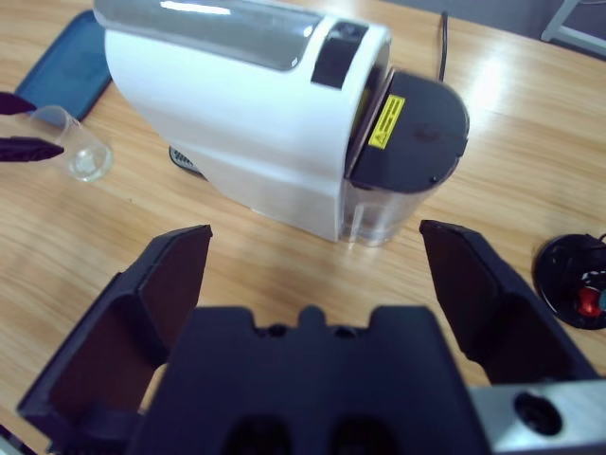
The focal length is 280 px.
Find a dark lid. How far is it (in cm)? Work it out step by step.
Pixel: (415, 156)
Opposite edges: (375, 123), (457, 160)
Apparent size = √((457 − 375)² + (160 − 123)²) = 90 px
Actual size ≈ 6.4 cm
Distance from the camera = focal length × actual size ÷ apparent size = 280 × 6.4 ÷ 90 = 19.9 cm
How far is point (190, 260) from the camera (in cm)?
10.1
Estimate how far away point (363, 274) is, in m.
0.35
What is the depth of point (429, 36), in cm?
44.2
